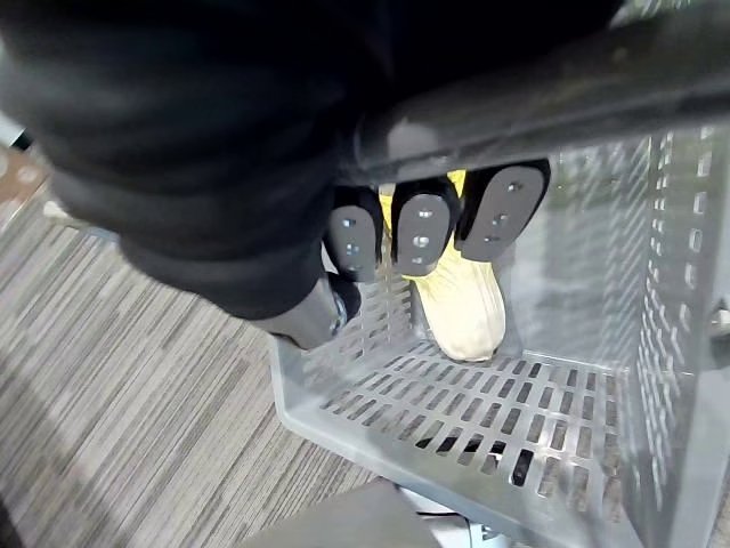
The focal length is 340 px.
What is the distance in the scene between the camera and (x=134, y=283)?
1000 millimetres

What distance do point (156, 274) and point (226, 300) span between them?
0.014 meters

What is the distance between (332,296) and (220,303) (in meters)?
0.034

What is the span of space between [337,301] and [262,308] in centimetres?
3.0

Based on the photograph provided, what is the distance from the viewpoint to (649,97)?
44mm

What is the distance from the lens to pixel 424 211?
9.0 centimetres

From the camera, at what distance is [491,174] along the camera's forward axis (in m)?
0.082

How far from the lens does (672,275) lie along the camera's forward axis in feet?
0.515

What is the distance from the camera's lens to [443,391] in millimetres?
282

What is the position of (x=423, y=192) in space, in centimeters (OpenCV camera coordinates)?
(1.7, -2.3, 8.4)

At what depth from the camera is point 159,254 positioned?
63 millimetres

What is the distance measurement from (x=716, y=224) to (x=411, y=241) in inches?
4.09

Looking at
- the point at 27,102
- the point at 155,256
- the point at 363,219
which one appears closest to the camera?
the point at 27,102

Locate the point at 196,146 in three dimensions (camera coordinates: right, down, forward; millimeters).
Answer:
(-22, -19, 47)

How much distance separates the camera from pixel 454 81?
2.21 inches

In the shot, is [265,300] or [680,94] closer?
[680,94]

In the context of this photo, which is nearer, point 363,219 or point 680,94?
point 680,94

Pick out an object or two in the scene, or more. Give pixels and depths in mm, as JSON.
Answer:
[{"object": "basket", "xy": [674, 285], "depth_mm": 151}]
